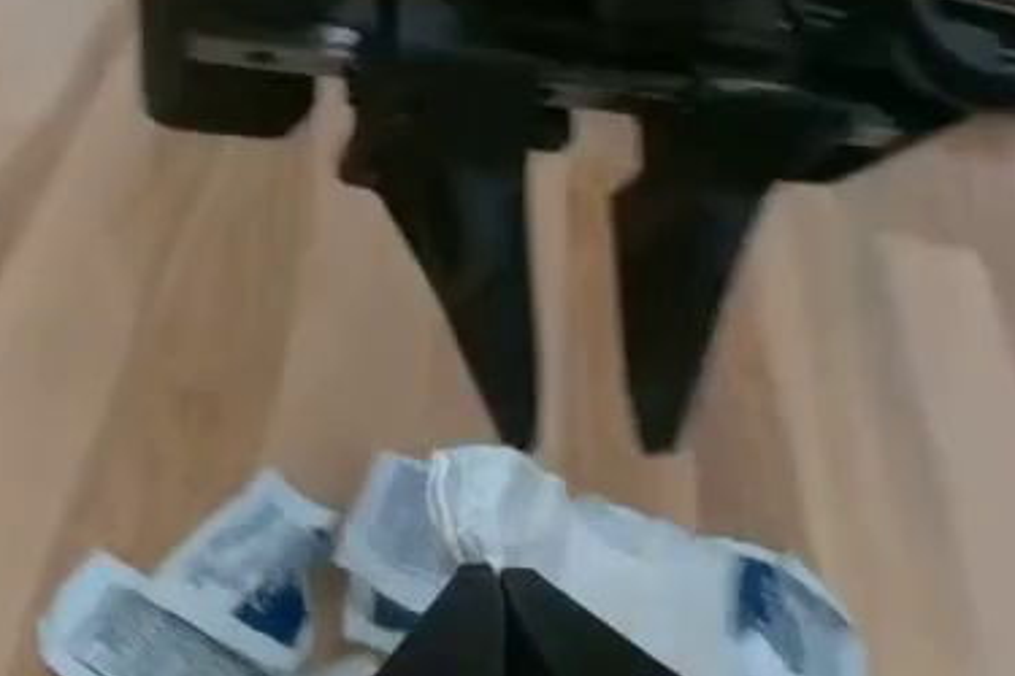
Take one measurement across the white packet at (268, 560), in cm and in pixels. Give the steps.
True size ≈ 4.2 cm
Edge pixels: (215, 637), (309, 502)
Apparent size = √((309 - 215)² + (637 - 502)²) = 165 px
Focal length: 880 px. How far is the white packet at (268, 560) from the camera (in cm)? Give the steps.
Depth = focal length × true size / apparent size = 880 × 4.2 / 165 = 22.4 cm
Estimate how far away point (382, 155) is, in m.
0.187
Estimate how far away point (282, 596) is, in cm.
21.7
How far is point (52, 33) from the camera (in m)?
0.317
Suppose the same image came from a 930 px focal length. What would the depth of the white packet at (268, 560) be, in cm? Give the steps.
Depth = focal length × true size / apparent size = 930 × 4.2 / 165 = 23.7 cm
